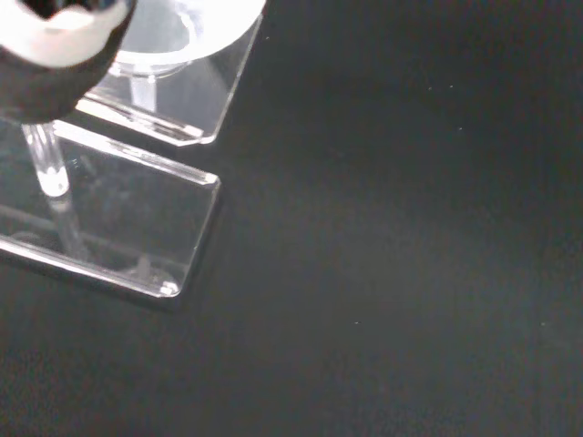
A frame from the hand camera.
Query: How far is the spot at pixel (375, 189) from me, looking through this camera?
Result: About 433 mm.
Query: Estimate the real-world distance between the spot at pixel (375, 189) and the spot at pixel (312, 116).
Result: About 78 mm.
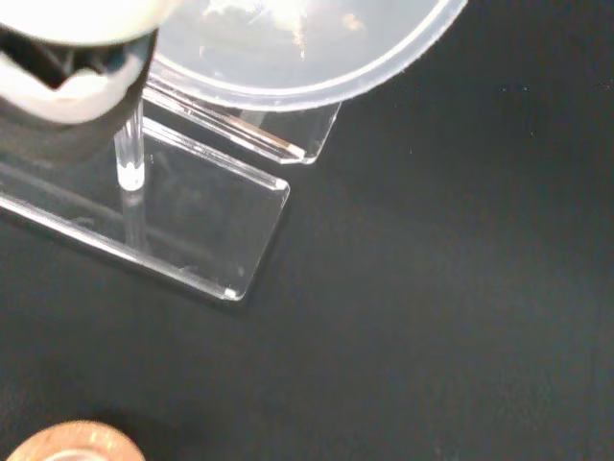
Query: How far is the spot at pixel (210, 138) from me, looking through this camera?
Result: About 425 mm.
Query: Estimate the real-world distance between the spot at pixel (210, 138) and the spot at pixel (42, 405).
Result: About 205 mm.
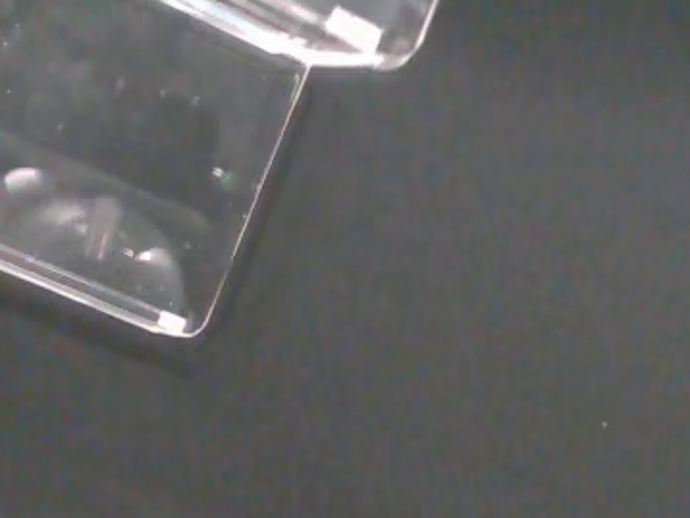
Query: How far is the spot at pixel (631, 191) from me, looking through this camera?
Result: About 362 mm.
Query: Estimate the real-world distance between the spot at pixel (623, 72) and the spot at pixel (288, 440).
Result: About 157 mm.
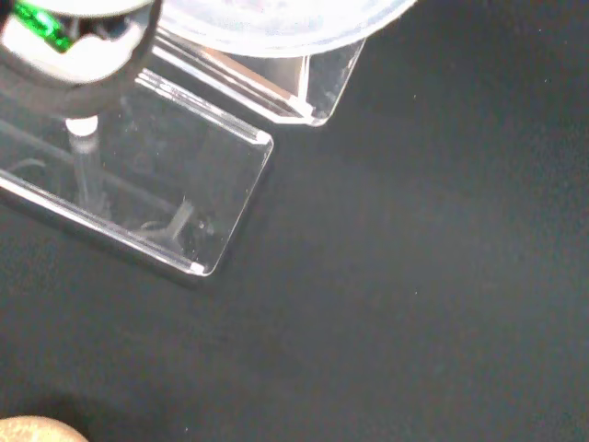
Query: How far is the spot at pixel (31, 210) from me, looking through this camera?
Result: About 297 mm.
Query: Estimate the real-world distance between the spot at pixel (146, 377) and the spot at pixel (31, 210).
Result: About 106 mm.
